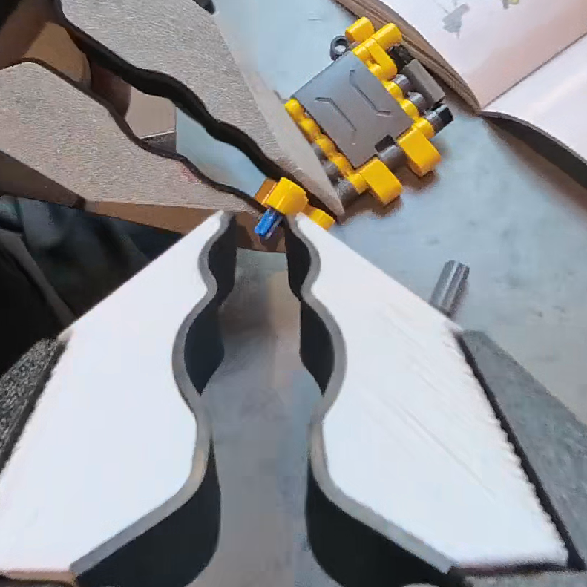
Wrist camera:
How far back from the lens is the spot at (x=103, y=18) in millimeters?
Looks like 152 mm.
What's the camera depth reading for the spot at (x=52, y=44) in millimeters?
I'd say 172 mm.
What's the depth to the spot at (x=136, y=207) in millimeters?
It's about 158 mm away.
